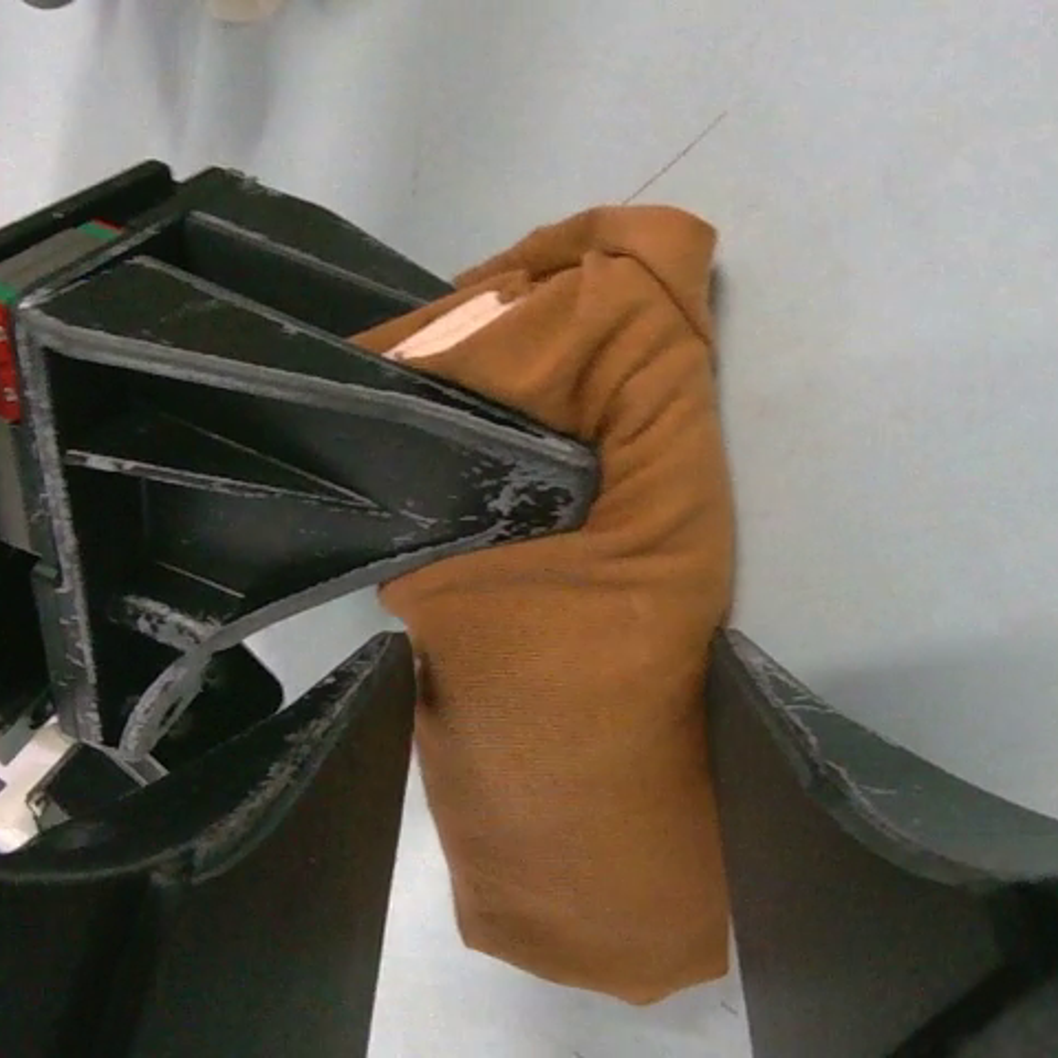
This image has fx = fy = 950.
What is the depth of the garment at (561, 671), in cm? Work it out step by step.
True span ≈ 11.9 cm
Edges: (534, 232), (582, 987)
Apparent span = √((582 - 534)² + (987 - 232)²) = 757 px
Depth = focal length · true span / apparent span = 950 · 11.9 / 757 = 14.9 cm
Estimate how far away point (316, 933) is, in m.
0.092
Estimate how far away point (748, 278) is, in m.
0.139
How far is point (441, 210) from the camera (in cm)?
20.4
